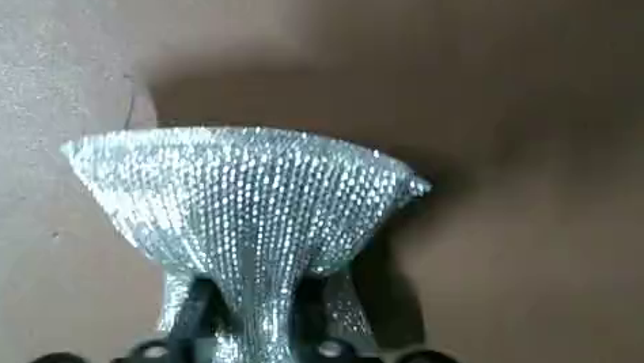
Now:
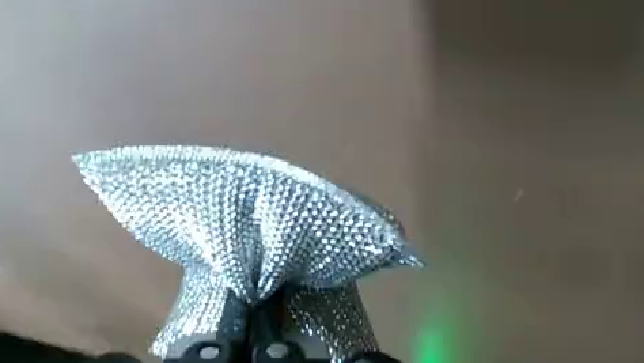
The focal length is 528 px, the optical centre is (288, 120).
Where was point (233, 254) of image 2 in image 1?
moved
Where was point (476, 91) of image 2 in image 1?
[442, 321]
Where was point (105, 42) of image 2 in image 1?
[5, 313]
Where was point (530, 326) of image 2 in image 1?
out of view
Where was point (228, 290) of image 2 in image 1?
moved
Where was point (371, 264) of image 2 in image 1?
moved
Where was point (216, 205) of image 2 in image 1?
moved
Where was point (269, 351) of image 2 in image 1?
on the gripper
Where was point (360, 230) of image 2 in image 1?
moved
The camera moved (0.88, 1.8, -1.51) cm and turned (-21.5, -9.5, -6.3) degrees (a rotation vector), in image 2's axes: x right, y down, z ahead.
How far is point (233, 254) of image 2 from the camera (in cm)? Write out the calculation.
In image 1: it moved, so can't triangulate
Estimated depth ≈ 13.1 cm
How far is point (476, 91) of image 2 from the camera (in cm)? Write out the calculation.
In image 1: (442, 321)
Lens distortion: small
Corrected for the turn = (442, 321) rotated by (21.5, 9.5, 6.3) degrees = (515, 139)
Parallax in y = 139 - 91 = 48 px
Pixels from centre = 139 - 120 = 19 px
Depth = (focal length * move down - pixels from centre * move ahead) / parallax = (528 * 1.8 - 19 * (-1.51)) / 48 = (950.4 - (-28.69)) / 48 = 979.09 / 48 = 20.4 cm
